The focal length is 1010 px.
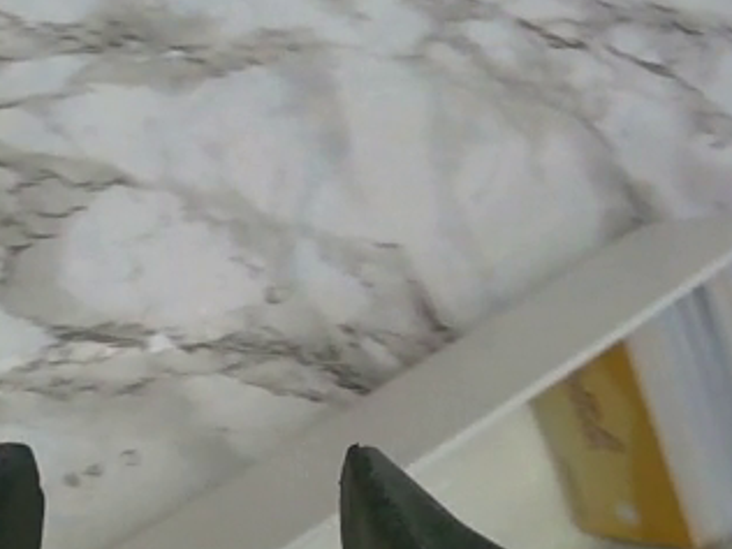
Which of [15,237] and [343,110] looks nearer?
[15,237]

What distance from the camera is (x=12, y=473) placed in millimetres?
124

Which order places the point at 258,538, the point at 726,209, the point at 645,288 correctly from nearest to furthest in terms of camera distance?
the point at 258,538
the point at 645,288
the point at 726,209

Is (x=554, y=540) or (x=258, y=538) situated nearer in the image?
(x=258, y=538)

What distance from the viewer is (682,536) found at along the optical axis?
34.3 cm

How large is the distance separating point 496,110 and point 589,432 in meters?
0.119

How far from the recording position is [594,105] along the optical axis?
400 millimetres

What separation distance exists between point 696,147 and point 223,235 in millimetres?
204

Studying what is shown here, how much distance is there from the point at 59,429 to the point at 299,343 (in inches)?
3.35

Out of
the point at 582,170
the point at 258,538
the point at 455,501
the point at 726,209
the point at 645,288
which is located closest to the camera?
the point at 258,538

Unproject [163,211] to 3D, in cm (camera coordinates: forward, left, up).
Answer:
(31.5, 6.5, 2.0)

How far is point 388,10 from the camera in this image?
0.359 meters

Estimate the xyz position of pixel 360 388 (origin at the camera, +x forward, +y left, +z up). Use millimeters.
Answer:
(346, 3, -39)

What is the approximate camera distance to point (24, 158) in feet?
0.968

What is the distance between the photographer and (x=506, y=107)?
0.381 metres

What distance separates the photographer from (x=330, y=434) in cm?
33.1

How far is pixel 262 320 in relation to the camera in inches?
12.98

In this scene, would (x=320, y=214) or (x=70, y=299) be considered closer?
(x=70, y=299)

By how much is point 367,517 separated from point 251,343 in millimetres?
210

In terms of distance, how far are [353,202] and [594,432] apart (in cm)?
11.4

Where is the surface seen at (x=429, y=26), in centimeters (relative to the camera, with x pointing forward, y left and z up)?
(36.7, -2.1, 8.7)

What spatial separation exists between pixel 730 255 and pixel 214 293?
161mm

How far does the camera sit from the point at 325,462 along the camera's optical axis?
0.312 metres
